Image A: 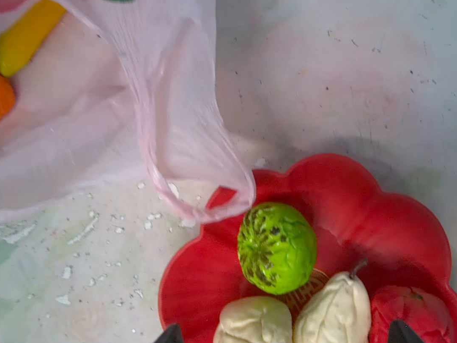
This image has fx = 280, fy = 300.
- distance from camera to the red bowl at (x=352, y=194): 24.6 cm
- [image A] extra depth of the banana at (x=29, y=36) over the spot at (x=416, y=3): 6.0 cm
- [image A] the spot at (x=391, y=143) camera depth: 27.9 cm
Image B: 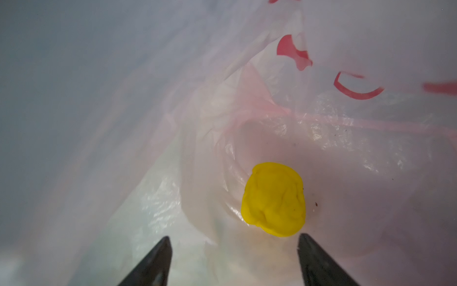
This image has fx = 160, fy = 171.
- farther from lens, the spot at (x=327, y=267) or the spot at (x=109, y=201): the spot at (x=109, y=201)
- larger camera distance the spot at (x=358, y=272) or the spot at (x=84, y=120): the spot at (x=84, y=120)
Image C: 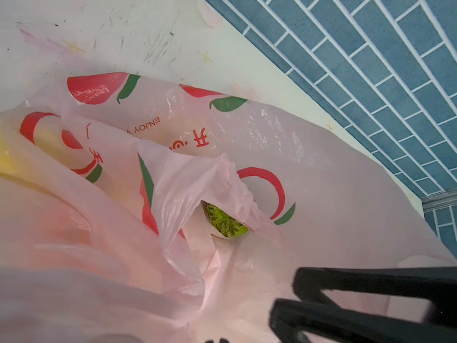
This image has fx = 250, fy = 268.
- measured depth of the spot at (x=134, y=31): 36.5 cm
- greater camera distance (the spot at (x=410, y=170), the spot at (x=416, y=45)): the spot at (x=410, y=170)
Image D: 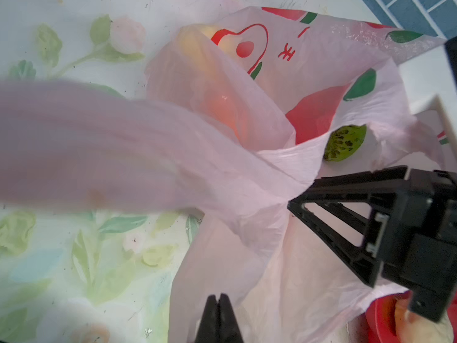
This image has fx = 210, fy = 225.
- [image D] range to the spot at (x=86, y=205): 20.0 cm
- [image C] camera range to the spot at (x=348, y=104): 64.3 cm
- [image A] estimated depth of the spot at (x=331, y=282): 22.6 cm
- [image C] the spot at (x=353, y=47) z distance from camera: 54.1 cm
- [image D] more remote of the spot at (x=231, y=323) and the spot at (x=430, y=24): the spot at (x=430, y=24)
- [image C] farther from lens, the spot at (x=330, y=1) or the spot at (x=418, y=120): the spot at (x=418, y=120)
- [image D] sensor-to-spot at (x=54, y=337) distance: 16.8 cm
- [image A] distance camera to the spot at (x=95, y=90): 35.6 cm
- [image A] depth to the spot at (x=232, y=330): 21.7 cm
